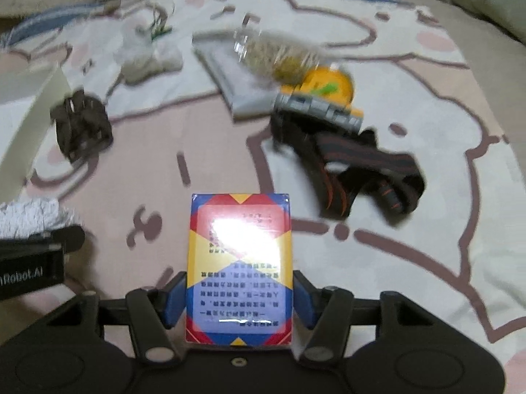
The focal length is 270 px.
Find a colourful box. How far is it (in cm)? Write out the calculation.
Position in the image: (240, 248)
Opposite edges: (187, 268), (292, 270)
Apparent size = sqrt((292 - 187)**2 + (270 - 268)**2) = 105 px
Physical size ~ 5.3 cm
Distance = focal length * physical size / apparent size = 270 * 5.3 / 105 = 13.6 cm
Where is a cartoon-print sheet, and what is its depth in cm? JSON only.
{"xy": [457, 256], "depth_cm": 17.4}
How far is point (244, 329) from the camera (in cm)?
12.3
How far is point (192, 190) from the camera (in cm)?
21.8
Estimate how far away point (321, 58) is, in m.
0.237
